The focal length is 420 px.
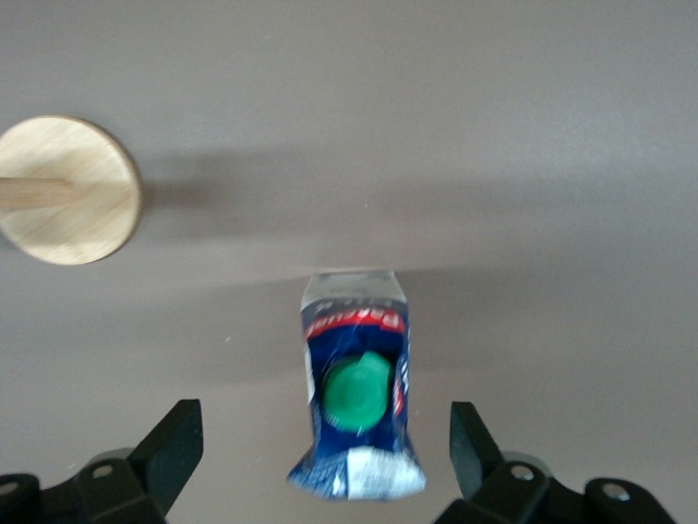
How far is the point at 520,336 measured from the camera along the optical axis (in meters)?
0.400

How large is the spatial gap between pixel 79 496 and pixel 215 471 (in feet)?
1.195

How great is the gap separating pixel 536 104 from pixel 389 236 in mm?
168

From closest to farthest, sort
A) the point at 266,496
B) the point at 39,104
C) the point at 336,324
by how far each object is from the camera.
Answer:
the point at 336,324 → the point at 39,104 → the point at 266,496

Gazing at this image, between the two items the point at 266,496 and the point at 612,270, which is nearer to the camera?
the point at 612,270

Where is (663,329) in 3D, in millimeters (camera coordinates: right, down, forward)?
(299, 60, 402)

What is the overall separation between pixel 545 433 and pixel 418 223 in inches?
9.87

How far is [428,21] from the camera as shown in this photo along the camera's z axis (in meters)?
0.345

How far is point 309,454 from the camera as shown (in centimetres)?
20.6

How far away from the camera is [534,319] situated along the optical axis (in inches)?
15.63

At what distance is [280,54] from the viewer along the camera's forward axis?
1.138 ft

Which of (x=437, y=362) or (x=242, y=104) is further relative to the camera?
(x=437, y=362)

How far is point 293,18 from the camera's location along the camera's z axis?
34.2 centimetres

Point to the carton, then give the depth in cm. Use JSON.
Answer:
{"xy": [359, 399], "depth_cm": 19.5}

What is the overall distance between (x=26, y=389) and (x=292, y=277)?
0.905 ft

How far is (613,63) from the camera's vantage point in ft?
1.166

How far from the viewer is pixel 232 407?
40.6cm

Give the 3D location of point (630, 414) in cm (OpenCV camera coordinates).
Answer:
(27.9, 14.8, 41.9)
